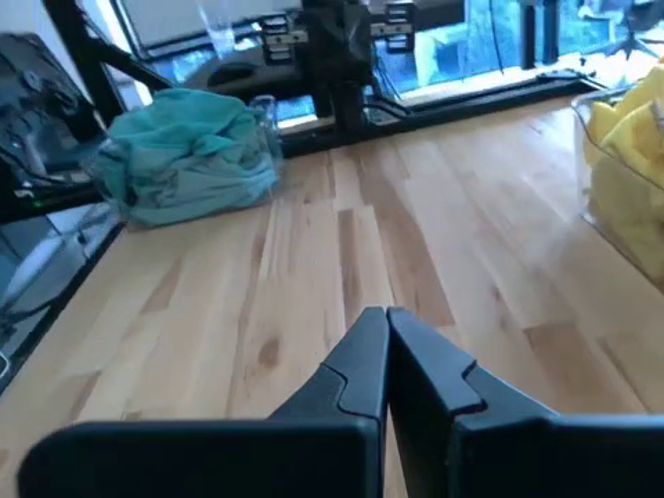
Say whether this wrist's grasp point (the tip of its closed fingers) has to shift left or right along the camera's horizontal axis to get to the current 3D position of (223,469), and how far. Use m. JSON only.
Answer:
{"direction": "left", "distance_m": 0.023}

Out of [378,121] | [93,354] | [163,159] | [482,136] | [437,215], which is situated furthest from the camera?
[378,121]

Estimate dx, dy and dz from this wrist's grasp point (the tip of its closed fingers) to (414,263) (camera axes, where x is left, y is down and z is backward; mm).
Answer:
(-64, -5, -319)

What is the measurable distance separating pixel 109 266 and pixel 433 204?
1.334ft

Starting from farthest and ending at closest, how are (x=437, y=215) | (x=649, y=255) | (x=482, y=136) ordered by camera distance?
1. (x=482, y=136)
2. (x=437, y=215)
3. (x=649, y=255)

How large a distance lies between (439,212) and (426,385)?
1.456 ft

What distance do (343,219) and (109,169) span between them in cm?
31.5

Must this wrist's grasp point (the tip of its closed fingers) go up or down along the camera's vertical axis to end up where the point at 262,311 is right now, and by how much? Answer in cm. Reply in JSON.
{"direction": "down", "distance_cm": 3.9}

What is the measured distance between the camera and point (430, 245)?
0.448m

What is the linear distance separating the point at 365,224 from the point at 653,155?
0.280m

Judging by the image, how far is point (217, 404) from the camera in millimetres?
339

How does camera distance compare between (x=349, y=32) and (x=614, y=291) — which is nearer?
(x=614, y=291)

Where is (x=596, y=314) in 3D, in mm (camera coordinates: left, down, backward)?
(-196, 48, -323)

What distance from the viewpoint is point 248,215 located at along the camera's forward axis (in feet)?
1.986

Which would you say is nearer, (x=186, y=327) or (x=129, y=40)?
(x=186, y=327)

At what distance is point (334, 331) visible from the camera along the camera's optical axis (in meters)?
0.376

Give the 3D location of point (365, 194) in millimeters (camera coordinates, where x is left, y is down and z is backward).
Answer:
(-44, -70, -578)

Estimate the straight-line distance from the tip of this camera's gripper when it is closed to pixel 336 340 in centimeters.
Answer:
26.3

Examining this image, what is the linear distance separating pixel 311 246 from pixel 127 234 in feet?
0.993

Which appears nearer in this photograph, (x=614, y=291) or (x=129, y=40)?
(x=614, y=291)

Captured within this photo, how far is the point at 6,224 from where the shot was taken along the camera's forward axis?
2.641ft

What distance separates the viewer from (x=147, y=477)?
0.117 ft

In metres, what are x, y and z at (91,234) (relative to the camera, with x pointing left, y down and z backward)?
(0.353, -0.022, -0.672)

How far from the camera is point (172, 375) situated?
37.7 centimetres

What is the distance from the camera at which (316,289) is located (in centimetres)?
43.0

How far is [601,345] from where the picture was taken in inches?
11.84

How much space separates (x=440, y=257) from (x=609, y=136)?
0.563ft
